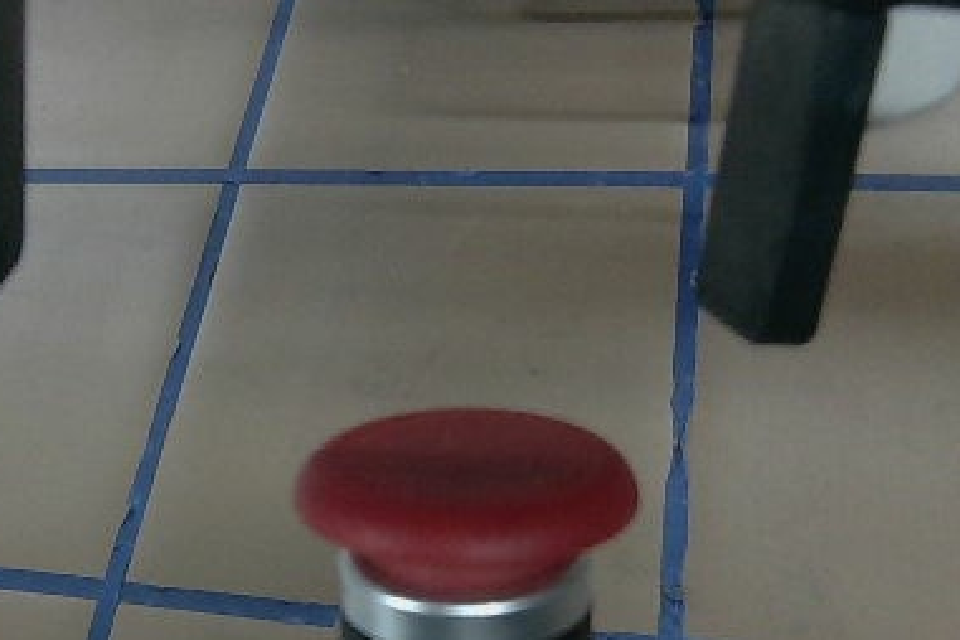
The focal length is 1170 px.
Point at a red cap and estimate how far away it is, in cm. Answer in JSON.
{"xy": [462, 502], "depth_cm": 12.5}
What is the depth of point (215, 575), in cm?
50.8
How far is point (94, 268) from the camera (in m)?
0.610
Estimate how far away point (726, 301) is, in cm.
14.2
